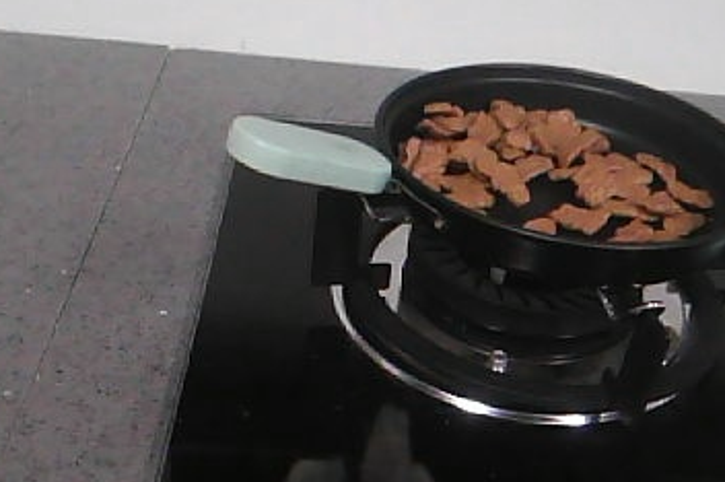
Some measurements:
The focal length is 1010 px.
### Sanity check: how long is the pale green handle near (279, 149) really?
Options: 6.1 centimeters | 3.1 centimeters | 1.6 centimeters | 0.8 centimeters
6.1 centimeters

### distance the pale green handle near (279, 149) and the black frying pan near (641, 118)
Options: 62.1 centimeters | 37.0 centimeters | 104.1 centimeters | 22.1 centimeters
22.1 centimeters

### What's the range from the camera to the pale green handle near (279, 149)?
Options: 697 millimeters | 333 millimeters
333 millimeters

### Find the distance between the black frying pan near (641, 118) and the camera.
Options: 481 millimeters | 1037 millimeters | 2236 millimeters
481 millimeters

